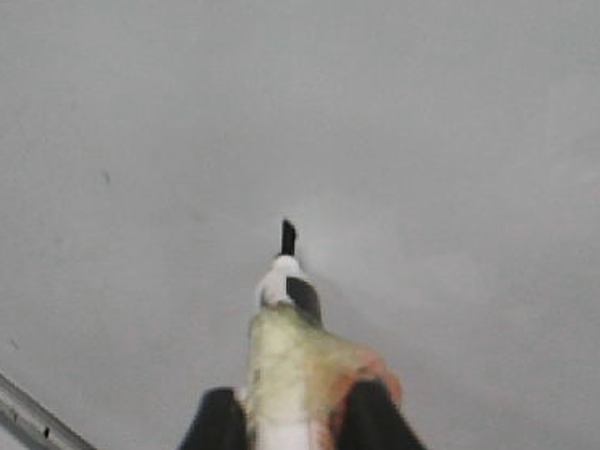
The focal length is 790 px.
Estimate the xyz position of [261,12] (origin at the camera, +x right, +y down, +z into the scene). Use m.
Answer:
(-0.009, -0.048, 0.178)

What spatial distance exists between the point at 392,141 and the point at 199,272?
3.24 inches

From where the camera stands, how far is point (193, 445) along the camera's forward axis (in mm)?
94

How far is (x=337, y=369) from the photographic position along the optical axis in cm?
11.2

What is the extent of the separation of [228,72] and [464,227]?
6.9 centimetres

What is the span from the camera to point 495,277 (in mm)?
162

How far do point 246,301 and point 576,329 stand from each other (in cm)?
9.4

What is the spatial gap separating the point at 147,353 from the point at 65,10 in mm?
110

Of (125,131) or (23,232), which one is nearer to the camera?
(125,131)

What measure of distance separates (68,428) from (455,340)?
0.20 m

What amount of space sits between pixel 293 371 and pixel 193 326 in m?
0.13

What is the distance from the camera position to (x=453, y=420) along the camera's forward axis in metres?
0.18

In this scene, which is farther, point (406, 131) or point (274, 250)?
point (274, 250)

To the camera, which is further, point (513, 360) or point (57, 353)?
point (57, 353)

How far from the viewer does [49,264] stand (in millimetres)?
282

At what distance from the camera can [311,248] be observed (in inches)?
7.64

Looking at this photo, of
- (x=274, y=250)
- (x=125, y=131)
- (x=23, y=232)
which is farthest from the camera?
(x=23, y=232)

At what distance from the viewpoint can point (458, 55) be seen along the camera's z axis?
15.1 cm

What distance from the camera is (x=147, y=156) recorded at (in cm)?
22.3

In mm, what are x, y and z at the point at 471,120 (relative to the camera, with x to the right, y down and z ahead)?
(33, -20, 154)

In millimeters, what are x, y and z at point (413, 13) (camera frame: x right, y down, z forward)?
(22, -41, 154)

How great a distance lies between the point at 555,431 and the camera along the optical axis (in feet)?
0.55

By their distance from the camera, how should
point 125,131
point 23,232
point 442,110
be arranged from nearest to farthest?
point 442,110, point 125,131, point 23,232
